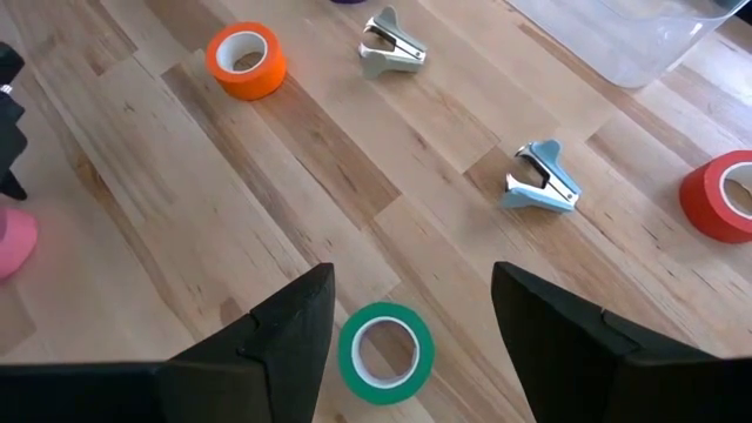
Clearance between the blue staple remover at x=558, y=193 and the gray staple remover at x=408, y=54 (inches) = 4.3
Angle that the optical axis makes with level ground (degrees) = 72
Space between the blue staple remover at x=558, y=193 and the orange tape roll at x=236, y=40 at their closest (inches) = 7.9
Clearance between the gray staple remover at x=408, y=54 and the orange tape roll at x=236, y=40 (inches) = 2.5
